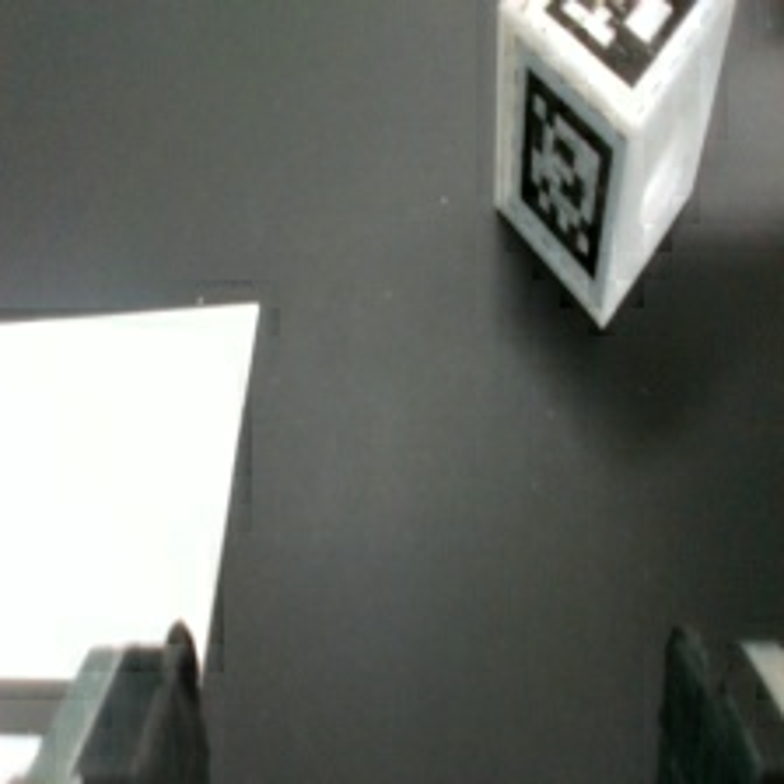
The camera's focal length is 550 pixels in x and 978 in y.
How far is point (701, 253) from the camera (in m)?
0.119
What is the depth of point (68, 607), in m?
0.112
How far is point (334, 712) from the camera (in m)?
0.098
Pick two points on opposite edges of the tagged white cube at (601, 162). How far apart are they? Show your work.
Physical size ≈ 4.2 cm
Edge pixels: (498, 162), (698, 162)
Size in the image = 698 − 498 = 200 px
